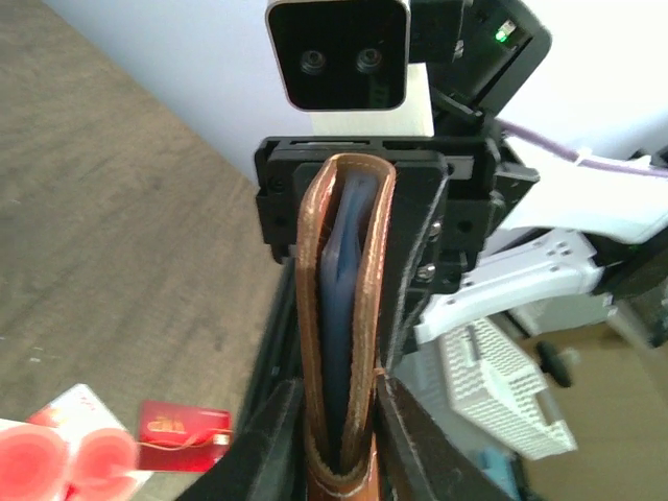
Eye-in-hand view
range to the brown card holder at [358, 482] (meters) ... 0.080
fingertips to the red credit card (meters) ... left 0.131, down 0.210, forward 0.171
end effector line-up move for the brown card holder at [358, 482] (meters) ... right 0.003, down 0.003
